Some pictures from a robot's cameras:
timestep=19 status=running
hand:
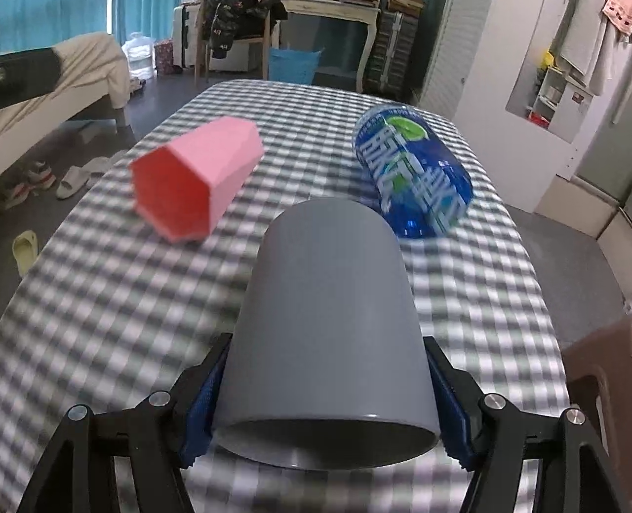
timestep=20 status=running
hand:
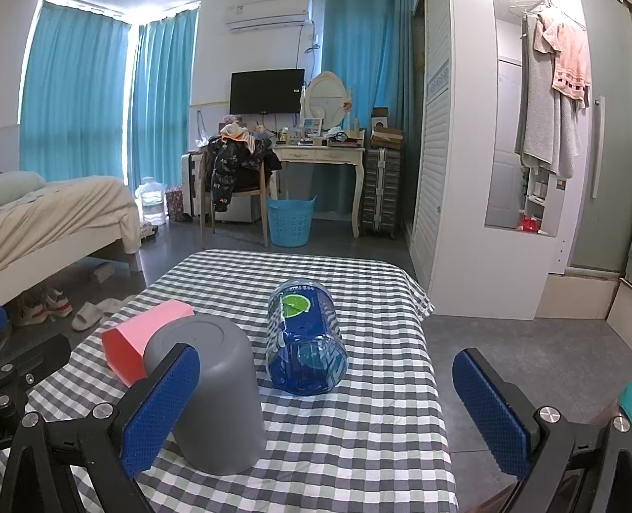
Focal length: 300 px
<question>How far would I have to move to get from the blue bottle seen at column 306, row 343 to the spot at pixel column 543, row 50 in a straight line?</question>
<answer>~1.409 metres</answer>
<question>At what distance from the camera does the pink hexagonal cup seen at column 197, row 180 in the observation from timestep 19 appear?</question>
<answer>~0.155 metres</answer>
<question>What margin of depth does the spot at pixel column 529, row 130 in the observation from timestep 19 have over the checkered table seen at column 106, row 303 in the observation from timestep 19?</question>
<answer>~0.840 metres</answer>
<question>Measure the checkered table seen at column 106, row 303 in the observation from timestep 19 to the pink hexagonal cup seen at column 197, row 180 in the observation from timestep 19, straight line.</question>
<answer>~0.093 metres</answer>
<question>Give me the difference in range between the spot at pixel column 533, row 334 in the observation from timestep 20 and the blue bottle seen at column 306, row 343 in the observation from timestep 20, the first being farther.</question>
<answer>~0.909 metres</answer>
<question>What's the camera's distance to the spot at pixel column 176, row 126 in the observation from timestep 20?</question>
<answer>~3.035 metres</answer>
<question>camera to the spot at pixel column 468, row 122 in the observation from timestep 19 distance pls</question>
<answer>~1.057 metres</answer>
